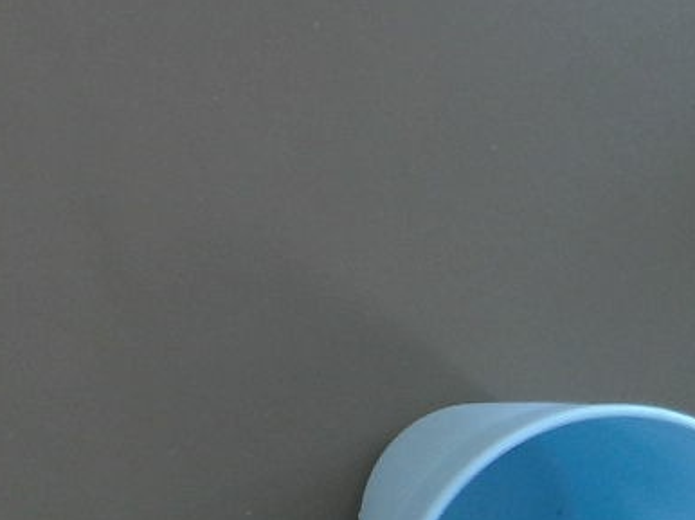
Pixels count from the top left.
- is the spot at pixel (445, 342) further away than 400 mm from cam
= no
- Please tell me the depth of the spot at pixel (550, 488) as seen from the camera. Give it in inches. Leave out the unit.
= 8.5
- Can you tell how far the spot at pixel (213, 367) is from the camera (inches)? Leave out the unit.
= 8.1
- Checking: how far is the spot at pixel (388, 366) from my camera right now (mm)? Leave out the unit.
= 213
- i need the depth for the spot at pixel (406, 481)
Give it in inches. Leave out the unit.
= 6.7
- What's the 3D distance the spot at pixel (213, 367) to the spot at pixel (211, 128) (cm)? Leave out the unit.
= 6.0
